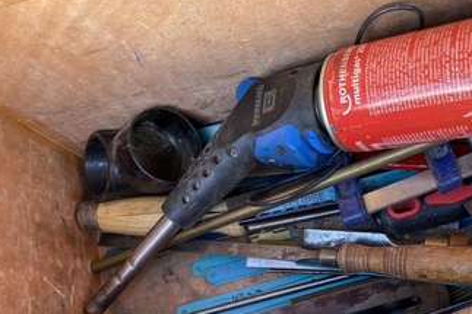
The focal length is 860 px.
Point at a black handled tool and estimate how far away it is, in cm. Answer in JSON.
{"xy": [231, 161], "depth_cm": 62.5}
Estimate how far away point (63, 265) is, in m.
0.714
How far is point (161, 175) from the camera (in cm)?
68.4
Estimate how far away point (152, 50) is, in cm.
60.8
